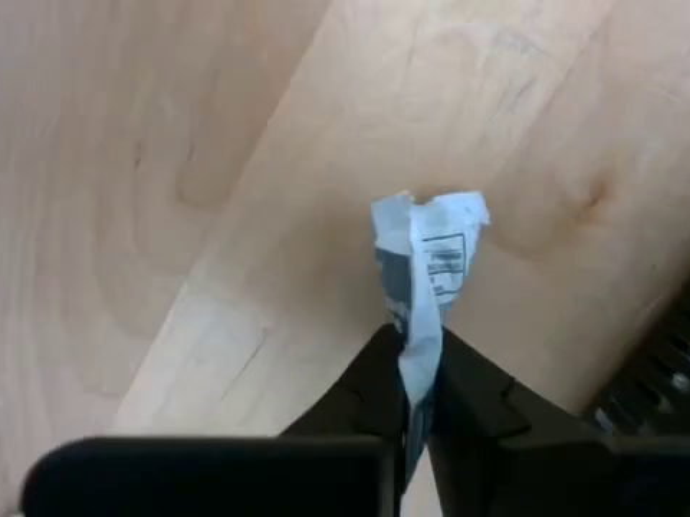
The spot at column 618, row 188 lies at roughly 10.6 centimeters from the camera.
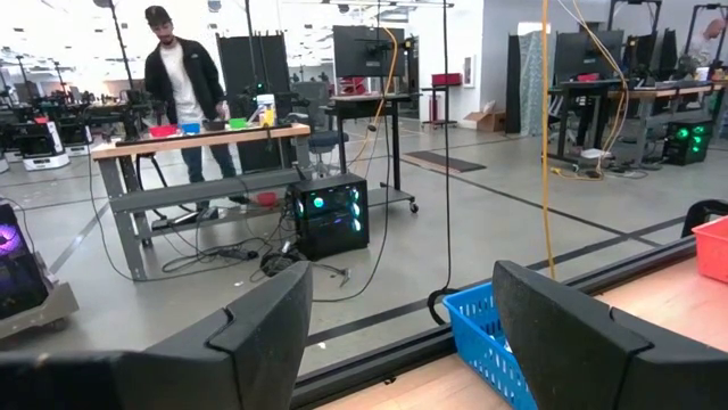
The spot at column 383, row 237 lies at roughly 225.9 centimeters from the camera.
